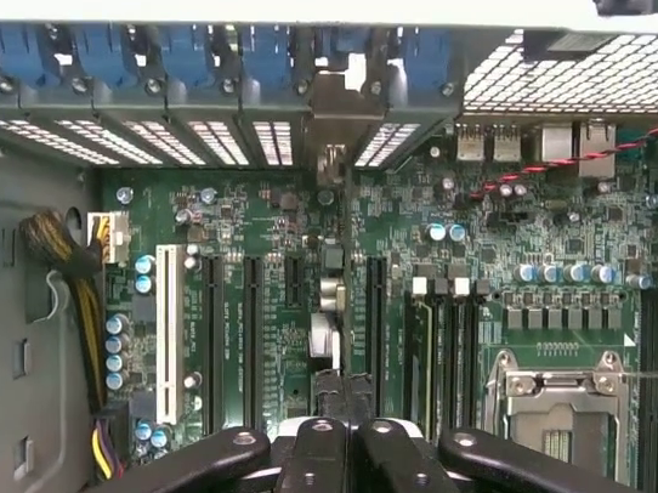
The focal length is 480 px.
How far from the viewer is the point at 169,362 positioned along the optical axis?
0.22 metres

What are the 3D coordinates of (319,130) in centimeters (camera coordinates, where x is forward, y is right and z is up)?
(15.1, -0.3, 3.7)

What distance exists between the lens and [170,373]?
223mm

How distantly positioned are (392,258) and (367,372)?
0.06 meters

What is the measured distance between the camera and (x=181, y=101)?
0.13m

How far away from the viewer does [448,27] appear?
94 mm

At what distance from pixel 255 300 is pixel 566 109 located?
0.17 metres

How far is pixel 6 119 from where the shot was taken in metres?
0.14

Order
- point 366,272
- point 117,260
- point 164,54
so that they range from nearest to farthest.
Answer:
point 164,54, point 117,260, point 366,272

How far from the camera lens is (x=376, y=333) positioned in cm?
23.9

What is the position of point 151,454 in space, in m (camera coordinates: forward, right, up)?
(0.234, -0.089, -0.104)

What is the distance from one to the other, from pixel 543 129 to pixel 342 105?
0.419 feet

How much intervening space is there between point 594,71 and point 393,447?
0.14 m

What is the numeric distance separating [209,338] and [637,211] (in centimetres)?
22.9

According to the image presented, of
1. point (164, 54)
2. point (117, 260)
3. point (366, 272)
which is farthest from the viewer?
point (366, 272)

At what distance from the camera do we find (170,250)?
22.4 cm

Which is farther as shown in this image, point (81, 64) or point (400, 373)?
point (400, 373)

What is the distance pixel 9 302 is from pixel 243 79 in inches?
4.76

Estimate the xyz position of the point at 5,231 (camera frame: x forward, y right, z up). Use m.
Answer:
(0.167, -0.116, 0.005)

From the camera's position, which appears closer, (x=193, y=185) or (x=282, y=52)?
(x=282, y=52)

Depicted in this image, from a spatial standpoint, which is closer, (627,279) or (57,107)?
(57,107)

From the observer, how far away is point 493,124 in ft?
0.73

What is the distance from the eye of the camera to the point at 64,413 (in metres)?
0.21
